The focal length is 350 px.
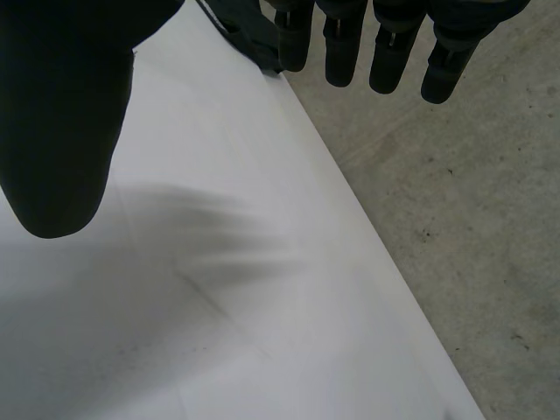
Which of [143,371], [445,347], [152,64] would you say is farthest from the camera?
[445,347]

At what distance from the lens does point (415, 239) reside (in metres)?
0.625

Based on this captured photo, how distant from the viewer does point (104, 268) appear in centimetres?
16.3

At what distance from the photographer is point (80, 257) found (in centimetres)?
15.7

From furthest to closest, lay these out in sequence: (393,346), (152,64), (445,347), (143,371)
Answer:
1. (445,347)
2. (393,346)
3. (152,64)
4. (143,371)

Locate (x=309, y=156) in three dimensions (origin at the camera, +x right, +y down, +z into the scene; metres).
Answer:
(0.052, -0.083, 0.561)

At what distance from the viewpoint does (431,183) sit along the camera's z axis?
0.619 metres

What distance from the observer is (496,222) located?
0.560 metres

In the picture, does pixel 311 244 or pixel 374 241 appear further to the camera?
pixel 374 241

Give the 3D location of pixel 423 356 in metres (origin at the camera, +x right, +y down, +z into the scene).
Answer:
(0.200, 0.203, 0.465)

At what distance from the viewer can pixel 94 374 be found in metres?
0.134

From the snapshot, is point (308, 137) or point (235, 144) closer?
point (235, 144)

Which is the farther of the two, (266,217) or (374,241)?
(374,241)

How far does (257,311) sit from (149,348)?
88mm

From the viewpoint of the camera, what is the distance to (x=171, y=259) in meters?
0.199

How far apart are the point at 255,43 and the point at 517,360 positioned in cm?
66.9

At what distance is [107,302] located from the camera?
0.508ft

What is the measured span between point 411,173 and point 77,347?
2.012 feet

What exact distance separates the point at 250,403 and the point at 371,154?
1.895 ft

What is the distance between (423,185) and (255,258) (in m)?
0.464

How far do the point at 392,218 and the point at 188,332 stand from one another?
54.1 centimetres

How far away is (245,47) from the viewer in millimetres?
571

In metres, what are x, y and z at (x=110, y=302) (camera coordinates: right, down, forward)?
(-0.076, 0.043, 0.156)
